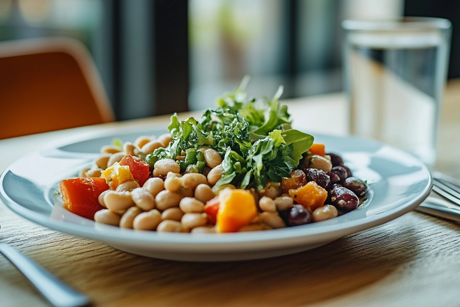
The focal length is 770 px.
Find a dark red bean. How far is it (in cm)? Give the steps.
Pixel: (344, 198)
Endpoints: (331, 191), (357, 206)
Size in the image = sqrt((357 - 331)**2 + (206 - 191)**2) = 30 px
Real size ~ 1.7 cm
Distance = focal length * real size / size in the image = 770 * 1.7 / 30 = 43.6 cm
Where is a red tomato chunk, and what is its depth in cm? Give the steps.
Pixel: (82, 195)
Endpoints: (61, 193), (108, 189)
Size in the image = sqrt((108 - 61)**2 + (193 - 189)**2) = 47 px
Real size ~ 2.7 cm
Distance = focal length * real size / size in the image = 770 * 2.7 / 47 = 44.2 cm
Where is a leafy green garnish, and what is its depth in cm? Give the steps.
Pixel: (239, 140)
Endpoints: (145, 158), (312, 140)
Size in the image = sqrt((312 - 145)**2 + (158 - 140)**2) = 168 px
Real size ~ 10.4 cm
Distance = focal length * real size / size in the image = 770 * 10.4 / 168 = 47.7 cm
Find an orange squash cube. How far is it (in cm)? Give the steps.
Pixel: (235, 210)
Endpoints: (221, 232), (246, 189)
Size in the image = sqrt((246 - 221)**2 + (232 - 189)**2) = 50 px
Real size ~ 2.5 cm
Distance = focal length * real size / size in the image = 770 * 2.5 / 50 = 38.5 cm
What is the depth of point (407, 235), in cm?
44.4
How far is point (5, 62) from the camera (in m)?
0.720
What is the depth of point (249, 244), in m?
0.359
